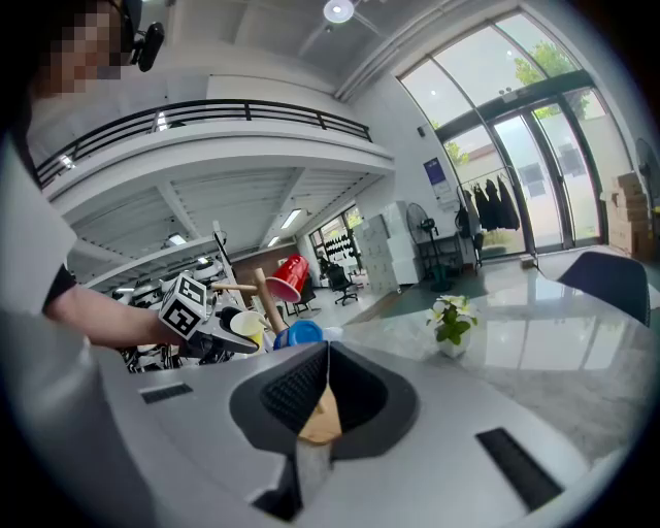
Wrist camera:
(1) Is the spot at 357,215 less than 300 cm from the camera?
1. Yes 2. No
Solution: 2
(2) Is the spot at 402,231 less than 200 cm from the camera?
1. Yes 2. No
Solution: 2
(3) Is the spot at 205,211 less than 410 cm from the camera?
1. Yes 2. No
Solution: 1
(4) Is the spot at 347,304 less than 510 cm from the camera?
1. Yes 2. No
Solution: 1
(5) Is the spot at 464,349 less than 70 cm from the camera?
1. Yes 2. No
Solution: 1
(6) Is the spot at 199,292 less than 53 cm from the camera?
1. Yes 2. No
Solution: 1
